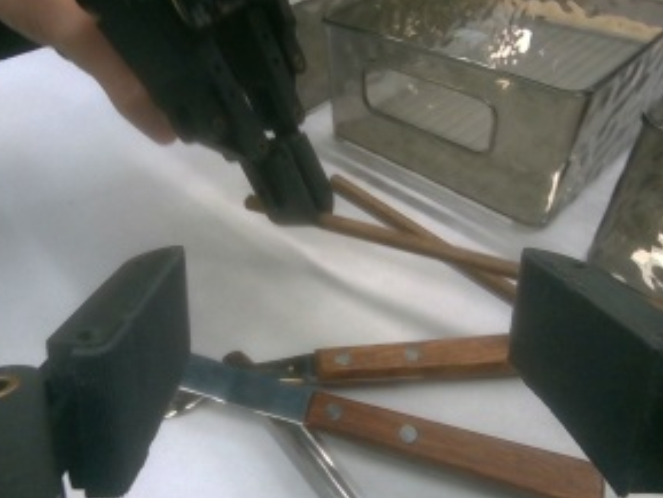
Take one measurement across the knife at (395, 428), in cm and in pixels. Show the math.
Physical size ≈ 1.3 cm
Edge pixels: (389, 451), (400, 413)
Size in pixels = √((400 - 389)² + (451 - 413)²) = 40 px
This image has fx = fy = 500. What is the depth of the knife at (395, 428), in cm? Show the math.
Depth = focal length × physical size / size in pixels = 500 × 1.3 / 40 = 16.2 cm
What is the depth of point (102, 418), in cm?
6.8
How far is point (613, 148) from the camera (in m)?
0.269
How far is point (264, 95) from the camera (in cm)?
21.1
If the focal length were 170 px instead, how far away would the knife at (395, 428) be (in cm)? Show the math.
Depth = focal length × physical size / size in pixels = 170 × 1.3 / 40 = 5.5 cm
